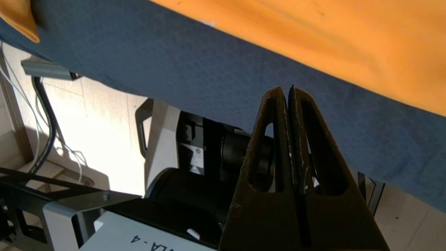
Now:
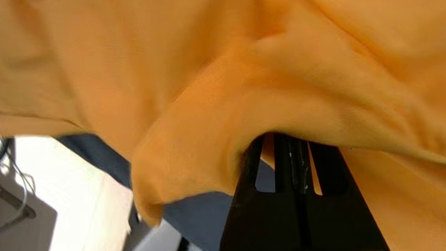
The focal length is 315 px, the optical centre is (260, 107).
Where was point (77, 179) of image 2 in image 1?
[112, 143]
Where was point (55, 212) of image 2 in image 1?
[106, 176]
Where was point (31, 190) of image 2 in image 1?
[84, 163]
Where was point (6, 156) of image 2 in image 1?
[56, 139]
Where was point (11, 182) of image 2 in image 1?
[67, 160]
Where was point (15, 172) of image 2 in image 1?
[67, 151]
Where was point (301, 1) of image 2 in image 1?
out of view
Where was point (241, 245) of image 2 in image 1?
on the gripper
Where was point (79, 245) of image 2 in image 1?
hidden
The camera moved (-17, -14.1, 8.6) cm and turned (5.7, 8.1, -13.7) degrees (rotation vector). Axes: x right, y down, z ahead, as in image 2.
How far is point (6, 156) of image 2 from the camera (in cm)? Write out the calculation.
Match in image 1: (56, 139)
Lens distortion: small
Corrected for the turn = (56, 139) rotated by (-5.7, -8.1, 13.7) degrees = (-22, 115)
Disparity in y = 115 - 156 = -41 px
Pixels from centre = 115 - 107 = 8 px
Depth = (focal length * move down - pixels from centre * move ahead) / disparity = (315 * (-14.1) - 8 * 8.6) / (-41) = (-4441.5 - 68.8) / (-41) = -4510.3 / (-41) = 110.0 cm
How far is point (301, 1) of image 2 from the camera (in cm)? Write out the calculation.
Match in image 1: out of view, so can't triangulate
Estimated depth ~ 11.6 cm
